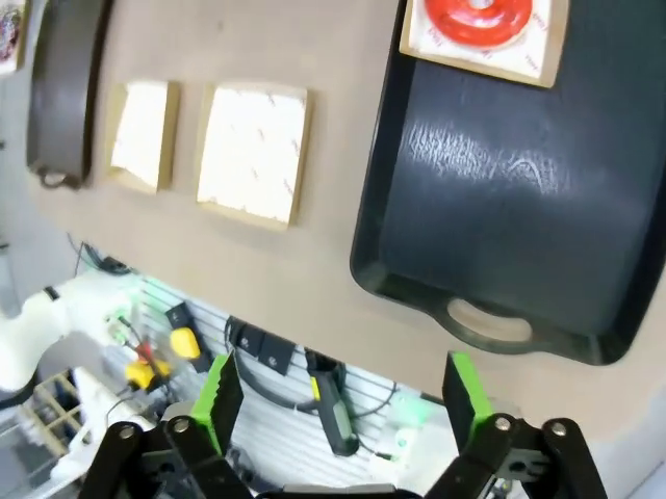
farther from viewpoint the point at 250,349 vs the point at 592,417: point at 250,349
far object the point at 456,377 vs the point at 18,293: point at 18,293
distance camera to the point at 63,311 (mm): 655
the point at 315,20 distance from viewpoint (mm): 336
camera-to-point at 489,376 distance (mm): 365
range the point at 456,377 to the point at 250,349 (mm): 598
